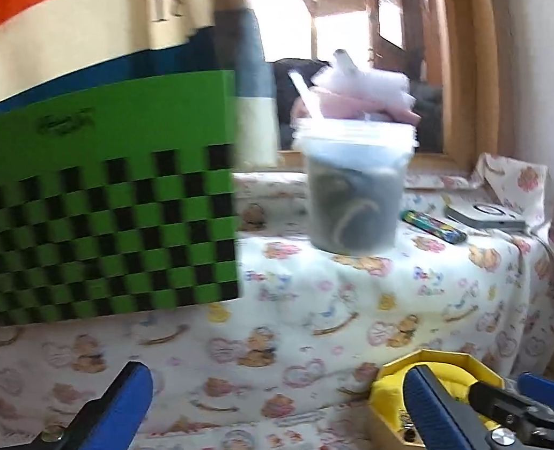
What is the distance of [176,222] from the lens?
0.559 feet

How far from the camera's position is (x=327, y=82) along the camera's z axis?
0.408 meters

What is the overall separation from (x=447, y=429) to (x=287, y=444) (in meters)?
0.206

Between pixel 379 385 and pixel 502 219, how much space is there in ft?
0.769

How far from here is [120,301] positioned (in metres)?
0.176

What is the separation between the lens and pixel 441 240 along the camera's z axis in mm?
285

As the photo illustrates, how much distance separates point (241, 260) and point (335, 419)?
0.165 m

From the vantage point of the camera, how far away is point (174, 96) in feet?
0.490

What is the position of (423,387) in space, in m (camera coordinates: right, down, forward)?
(0.048, 0.050, 0.088)

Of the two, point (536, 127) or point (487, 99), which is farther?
point (487, 99)

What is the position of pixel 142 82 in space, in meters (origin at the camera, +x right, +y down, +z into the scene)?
(-0.065, -0.073, 0.143)

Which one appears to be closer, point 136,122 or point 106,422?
point 106,422

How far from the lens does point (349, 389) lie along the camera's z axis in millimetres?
271

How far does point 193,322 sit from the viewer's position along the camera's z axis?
214 millimetres

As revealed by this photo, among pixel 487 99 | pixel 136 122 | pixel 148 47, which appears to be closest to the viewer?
pixel 136 122

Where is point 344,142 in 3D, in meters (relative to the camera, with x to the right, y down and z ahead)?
(0.046, -0.059, 0.222)

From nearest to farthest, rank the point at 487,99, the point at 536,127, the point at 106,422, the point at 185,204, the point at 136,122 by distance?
the point at 106,422, the point at 136,122, the point at 185,204, the point at 536,127, the point at 487,99

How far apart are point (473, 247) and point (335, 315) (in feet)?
0.481

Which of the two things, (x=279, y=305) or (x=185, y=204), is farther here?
(x=279, y=305)

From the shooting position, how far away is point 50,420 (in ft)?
0.674

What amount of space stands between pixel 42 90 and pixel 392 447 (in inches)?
16.01

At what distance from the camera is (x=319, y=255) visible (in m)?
0.244

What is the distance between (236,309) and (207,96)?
13.9cm
